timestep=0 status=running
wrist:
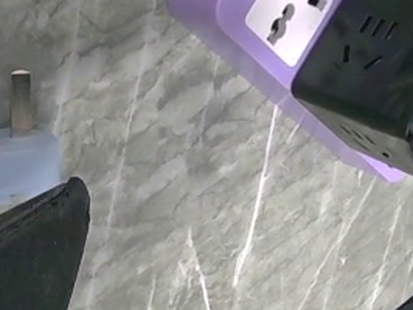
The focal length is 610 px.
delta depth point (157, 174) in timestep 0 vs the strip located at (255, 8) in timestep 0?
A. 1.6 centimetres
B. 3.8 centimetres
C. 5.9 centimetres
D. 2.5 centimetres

B. 3.8 centimetres

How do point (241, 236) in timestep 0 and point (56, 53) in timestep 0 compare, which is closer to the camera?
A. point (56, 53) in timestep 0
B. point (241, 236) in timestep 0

A. point (56, 53) in timestep 0

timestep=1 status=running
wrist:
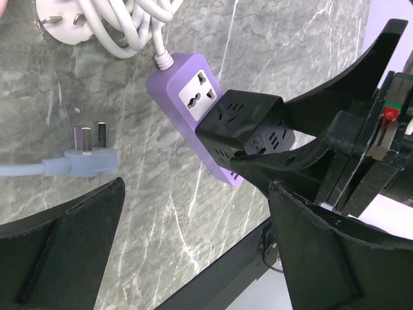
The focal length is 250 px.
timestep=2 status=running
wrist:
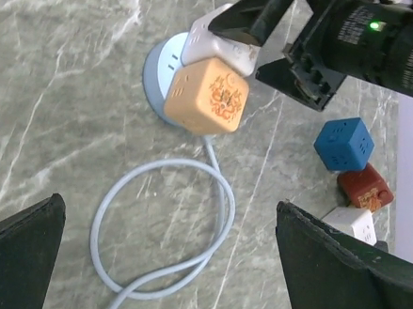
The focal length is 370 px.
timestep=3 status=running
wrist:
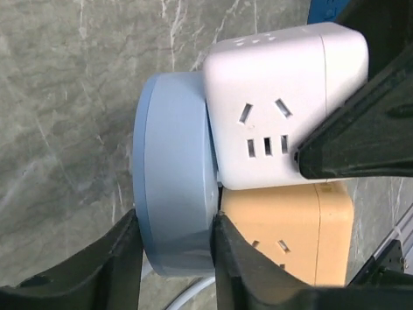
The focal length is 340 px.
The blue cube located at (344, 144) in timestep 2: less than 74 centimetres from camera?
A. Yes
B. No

A. Yes

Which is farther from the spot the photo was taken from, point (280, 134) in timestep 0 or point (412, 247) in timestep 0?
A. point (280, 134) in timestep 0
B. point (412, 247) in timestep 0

B. point (412, 247) in timestep 0

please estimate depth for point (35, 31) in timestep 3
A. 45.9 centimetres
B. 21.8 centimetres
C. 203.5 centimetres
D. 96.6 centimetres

B. 21.8 centimetres

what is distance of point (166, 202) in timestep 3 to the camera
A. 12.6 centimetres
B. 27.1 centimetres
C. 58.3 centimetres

A. 12.6 centimetres

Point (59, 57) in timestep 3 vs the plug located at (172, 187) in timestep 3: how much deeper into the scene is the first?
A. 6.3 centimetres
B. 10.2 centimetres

B. 10.2 centimetres

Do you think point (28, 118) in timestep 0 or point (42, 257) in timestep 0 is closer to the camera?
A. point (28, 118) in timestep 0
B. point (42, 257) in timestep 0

B. point (42, 257) in timestep 0

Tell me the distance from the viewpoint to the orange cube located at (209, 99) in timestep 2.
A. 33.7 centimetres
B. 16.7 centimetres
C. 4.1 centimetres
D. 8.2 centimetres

A. 33.7 centimetres

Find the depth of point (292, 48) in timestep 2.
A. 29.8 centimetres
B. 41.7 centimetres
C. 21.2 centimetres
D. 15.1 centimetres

A. 29.8 centimetres

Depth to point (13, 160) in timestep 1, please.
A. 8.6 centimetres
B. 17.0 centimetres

B. 17.0 centimetres

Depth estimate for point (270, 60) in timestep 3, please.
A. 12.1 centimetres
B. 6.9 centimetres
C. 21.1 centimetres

A. 12.1 centimetres

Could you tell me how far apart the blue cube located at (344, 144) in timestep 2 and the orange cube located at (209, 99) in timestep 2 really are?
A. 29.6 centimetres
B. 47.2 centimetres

A. 29.6 centimetres

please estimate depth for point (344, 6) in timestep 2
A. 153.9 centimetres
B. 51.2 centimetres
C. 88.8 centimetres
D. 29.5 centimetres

D. 29.5 centimetres

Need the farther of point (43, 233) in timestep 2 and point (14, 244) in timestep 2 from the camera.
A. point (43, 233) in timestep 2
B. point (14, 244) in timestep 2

A. point (43, 233) in timestep 2

